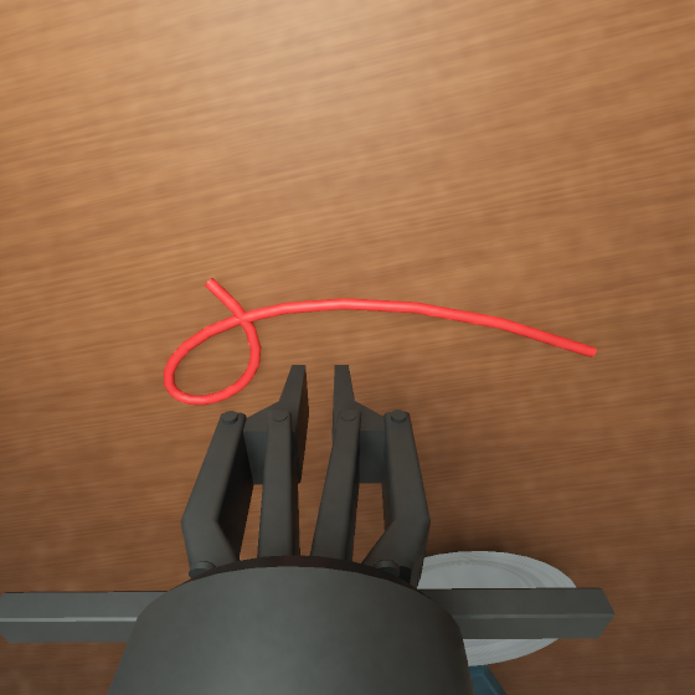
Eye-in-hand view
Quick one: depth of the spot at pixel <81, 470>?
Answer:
30.7 cm
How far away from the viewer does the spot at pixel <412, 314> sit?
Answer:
23.2 cm
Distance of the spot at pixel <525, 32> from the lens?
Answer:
16.4 cm
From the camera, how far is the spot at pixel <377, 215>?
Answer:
20.3 cm
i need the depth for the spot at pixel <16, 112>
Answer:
18.3 cm
